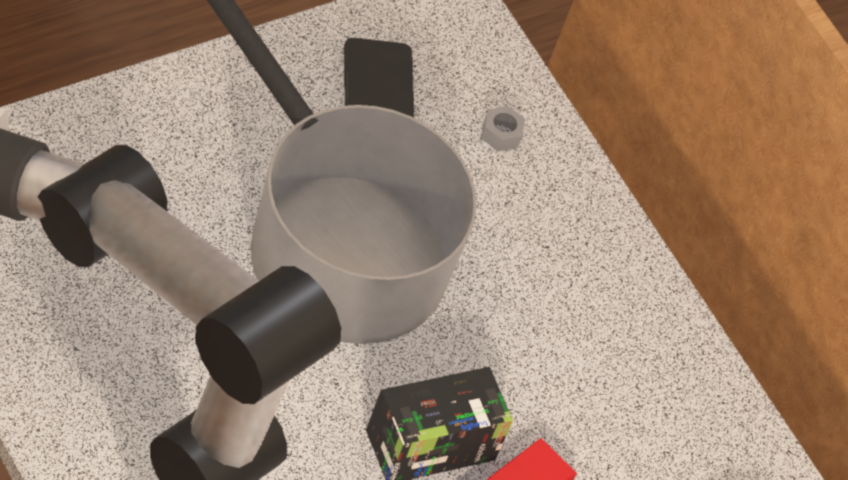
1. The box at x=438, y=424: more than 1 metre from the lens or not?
Yes.
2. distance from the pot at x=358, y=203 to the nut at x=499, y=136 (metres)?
0.17 metres.
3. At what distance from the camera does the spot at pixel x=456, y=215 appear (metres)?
3.20 metres.
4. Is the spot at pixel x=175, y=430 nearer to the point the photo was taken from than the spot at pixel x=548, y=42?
Yes.
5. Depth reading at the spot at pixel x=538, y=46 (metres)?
4.38 metres.
